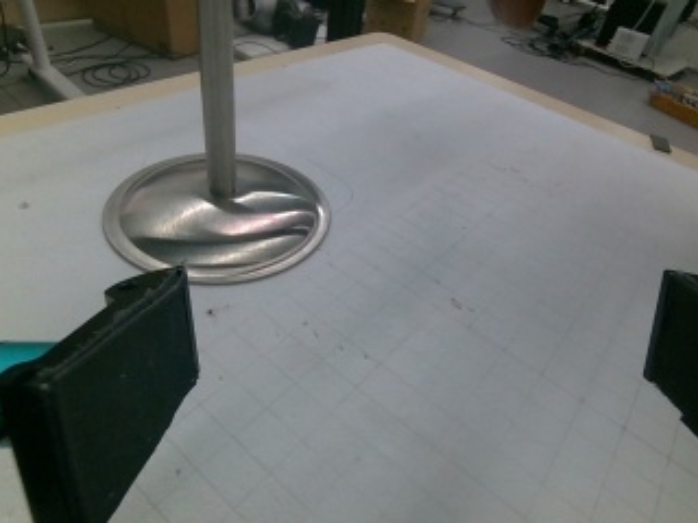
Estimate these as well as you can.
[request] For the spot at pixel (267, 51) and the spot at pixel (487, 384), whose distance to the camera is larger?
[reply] The spot at pixel (267, 51).
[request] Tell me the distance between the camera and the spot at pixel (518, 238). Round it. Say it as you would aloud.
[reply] Thirty-six centimetres.
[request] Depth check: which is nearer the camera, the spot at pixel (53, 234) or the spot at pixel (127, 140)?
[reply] The spot at pixel (53, 234).
